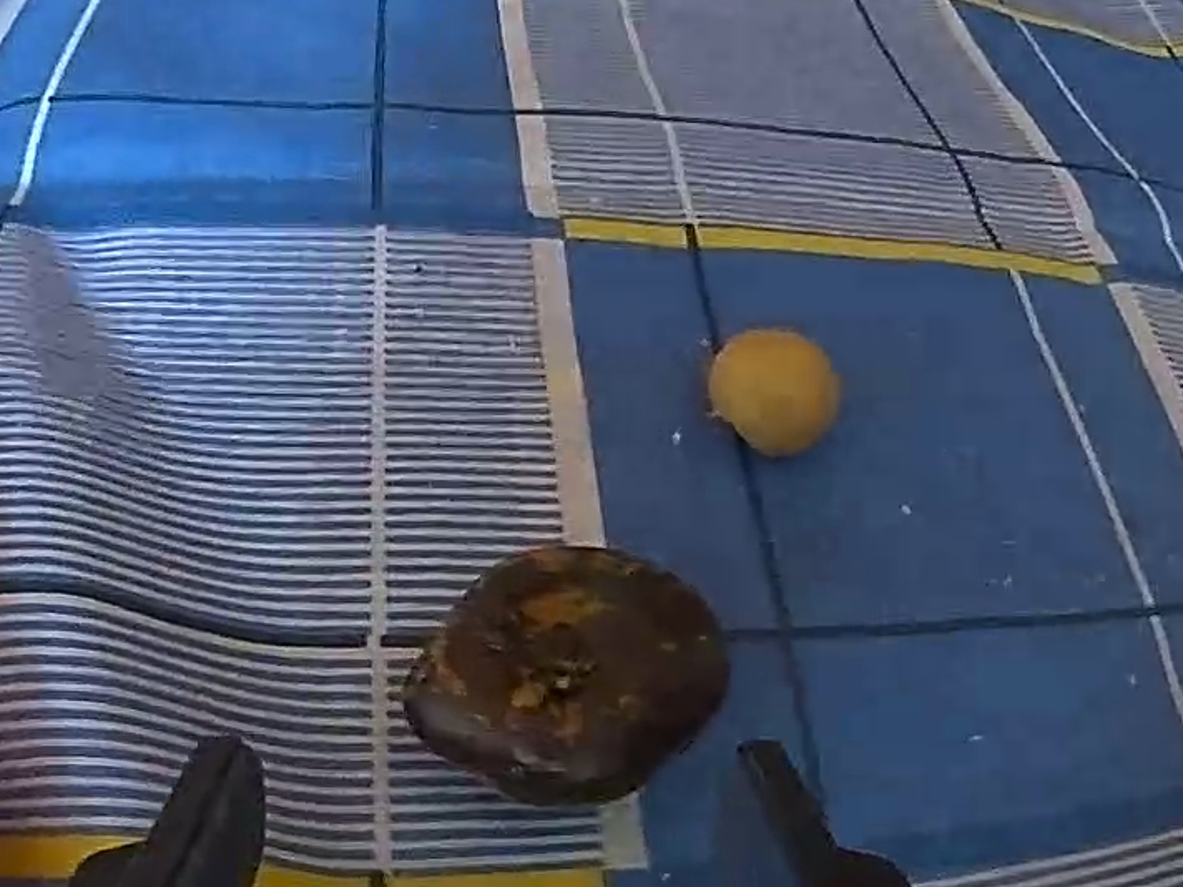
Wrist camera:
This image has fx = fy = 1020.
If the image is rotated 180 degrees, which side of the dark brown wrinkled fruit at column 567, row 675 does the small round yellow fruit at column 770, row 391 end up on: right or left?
left

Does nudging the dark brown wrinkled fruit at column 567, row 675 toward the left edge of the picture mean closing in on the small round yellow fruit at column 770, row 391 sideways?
no

